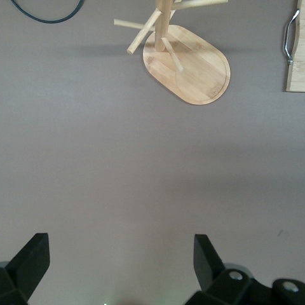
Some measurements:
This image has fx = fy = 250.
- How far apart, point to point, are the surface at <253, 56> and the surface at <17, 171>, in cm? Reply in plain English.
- Looks like 65.8 cm.
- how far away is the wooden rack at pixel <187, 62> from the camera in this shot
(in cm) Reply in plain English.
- The depth is 58.7 cm.
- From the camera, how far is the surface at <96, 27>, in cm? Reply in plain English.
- Approximately 58.1 cm.
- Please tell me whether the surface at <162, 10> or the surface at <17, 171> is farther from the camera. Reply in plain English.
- The surface at <17, 171> is farther.
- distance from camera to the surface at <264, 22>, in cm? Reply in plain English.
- 58.4 cm or so.
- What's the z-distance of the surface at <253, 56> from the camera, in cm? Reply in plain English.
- Looks like 59.4 cm.
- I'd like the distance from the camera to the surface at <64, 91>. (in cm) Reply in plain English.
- Maybe 60.2 cm.
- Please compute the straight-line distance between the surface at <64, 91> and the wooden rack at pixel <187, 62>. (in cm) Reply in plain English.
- About 30.8 cm apart.
